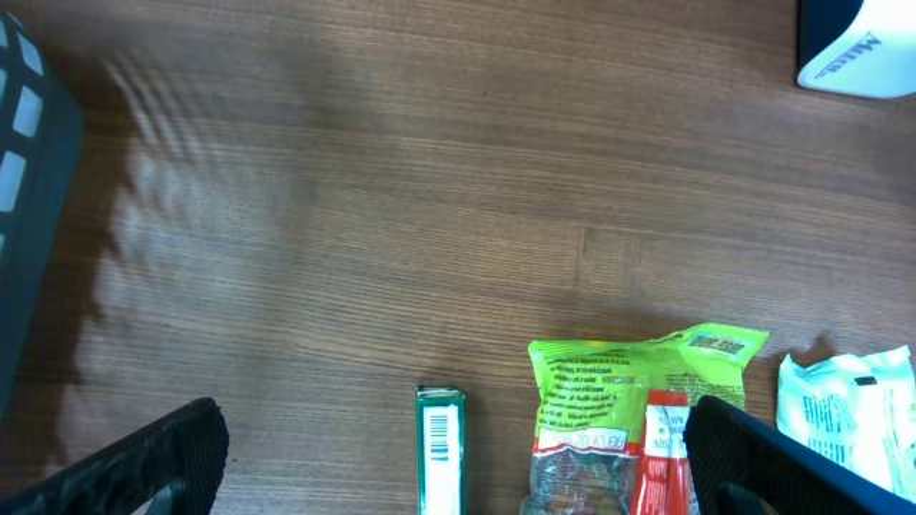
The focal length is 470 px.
<question>Does steering the gripper right carry it away from the printed barcode at pixel [437, 435]?
A) Yes
B) No</question>
<answer>A) Yes</answer>
<question>The packet at pixel [596, 376] doesn't move. Which way, right or left, does the printed barcode at pixel [437, 435] need to travel in the image to reach it?
A) left
B) right</question>
<answer>B) right</answer>
